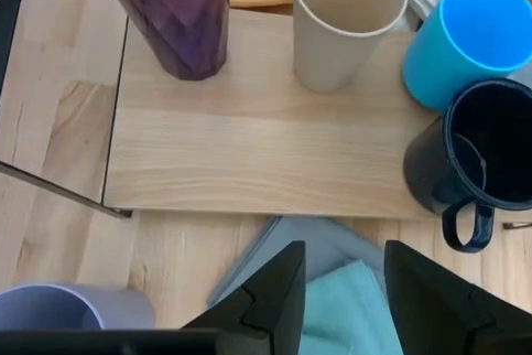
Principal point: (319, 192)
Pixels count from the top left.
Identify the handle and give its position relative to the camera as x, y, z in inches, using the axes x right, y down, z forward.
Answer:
(4.9, 1.2, 10.5)
